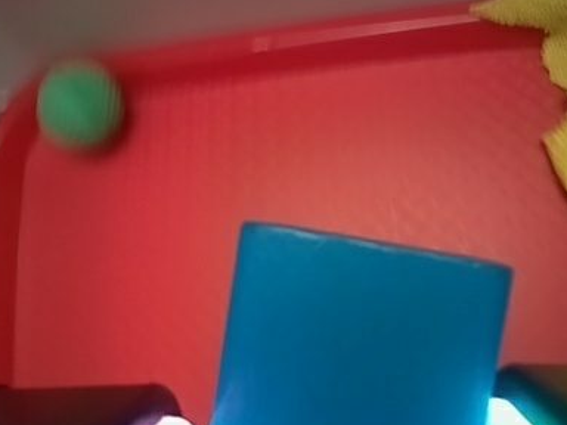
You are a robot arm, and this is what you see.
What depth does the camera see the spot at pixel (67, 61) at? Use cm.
about 26.4cm
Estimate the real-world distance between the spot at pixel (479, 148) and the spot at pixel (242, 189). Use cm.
about 11.1cm
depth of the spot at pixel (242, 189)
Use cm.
about 23.7cm
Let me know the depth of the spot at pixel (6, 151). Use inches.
about 10.3in
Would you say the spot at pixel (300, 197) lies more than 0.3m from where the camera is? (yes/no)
no
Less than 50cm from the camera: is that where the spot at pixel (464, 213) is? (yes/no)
yes
